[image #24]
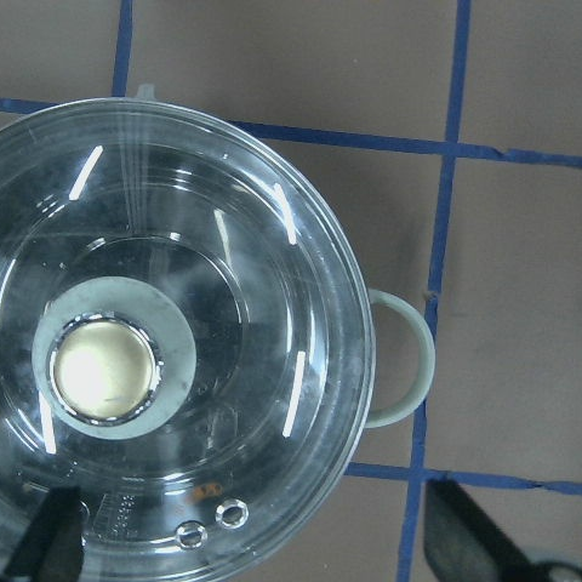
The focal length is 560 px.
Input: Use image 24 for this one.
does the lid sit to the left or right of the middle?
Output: Left
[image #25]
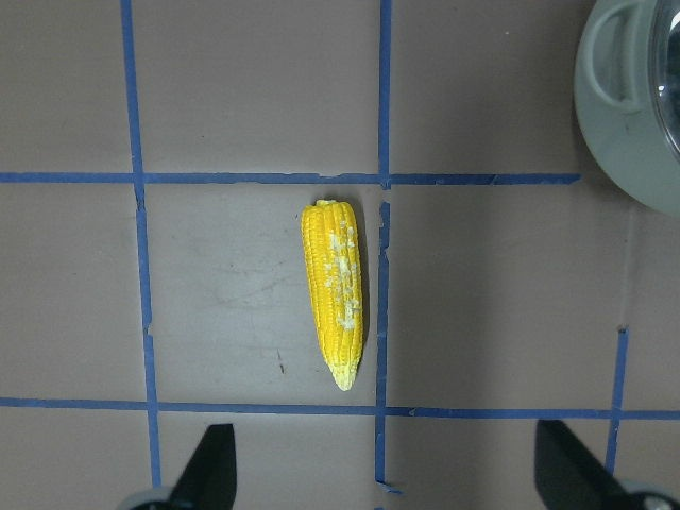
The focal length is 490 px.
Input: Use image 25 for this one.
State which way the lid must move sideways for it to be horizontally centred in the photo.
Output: Left
